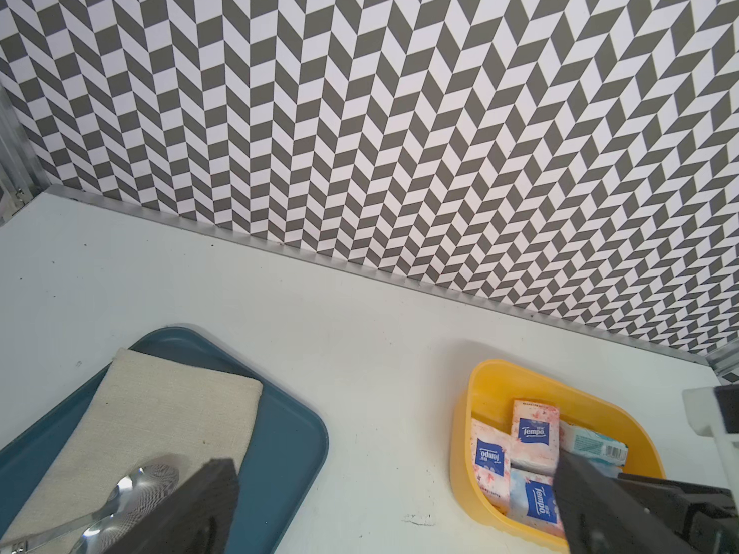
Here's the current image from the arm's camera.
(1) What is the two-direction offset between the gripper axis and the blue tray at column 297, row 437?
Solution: 79 millimetres to the left, 221 millimetres down
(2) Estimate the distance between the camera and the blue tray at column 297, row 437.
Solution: 353 millimetres
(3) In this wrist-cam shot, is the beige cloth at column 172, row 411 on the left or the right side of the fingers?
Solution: Left
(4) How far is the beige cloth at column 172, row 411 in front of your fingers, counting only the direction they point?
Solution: 166 millimetres
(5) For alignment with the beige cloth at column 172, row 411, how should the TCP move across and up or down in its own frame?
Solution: 193 millimetres to the left, 173 millimetres down
